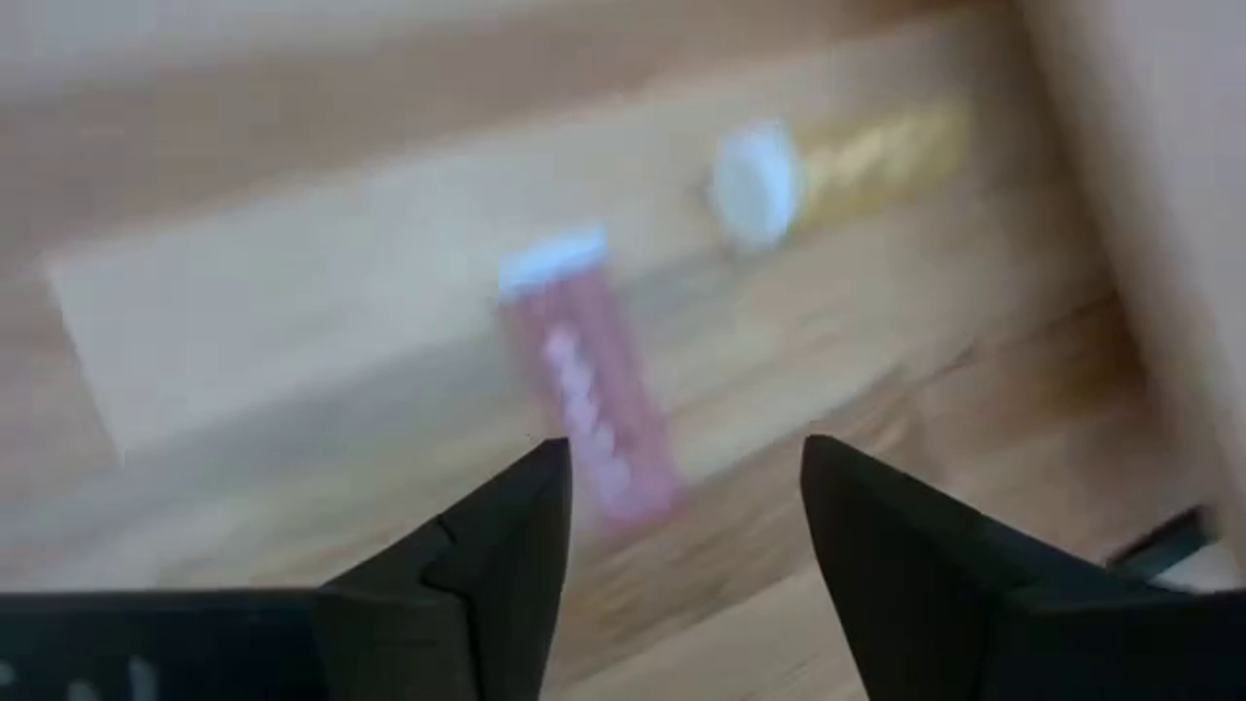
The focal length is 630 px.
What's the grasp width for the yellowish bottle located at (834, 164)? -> 26 mm, roughly.
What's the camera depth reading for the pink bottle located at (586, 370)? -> I'd say 154 mm.
